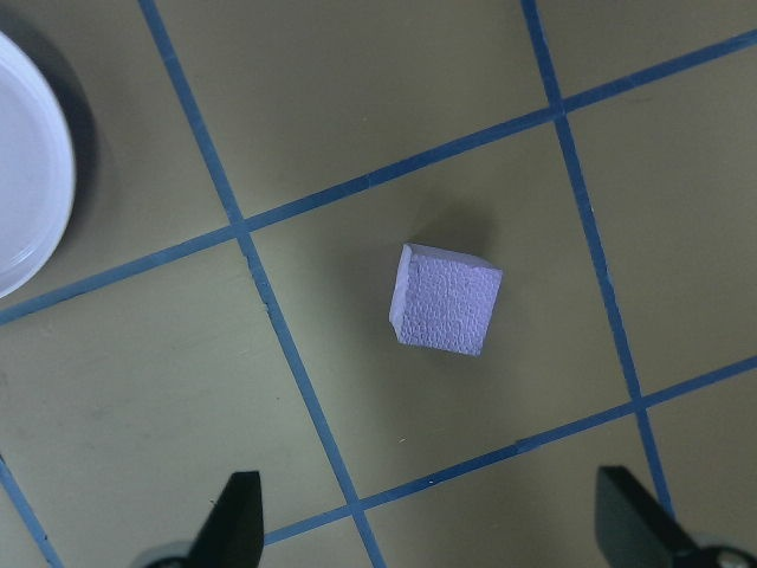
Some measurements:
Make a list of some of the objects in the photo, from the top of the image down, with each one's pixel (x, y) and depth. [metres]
white plate: [37, 157], 0.369 m
purple foam cube: [445, 299], 0.345 m

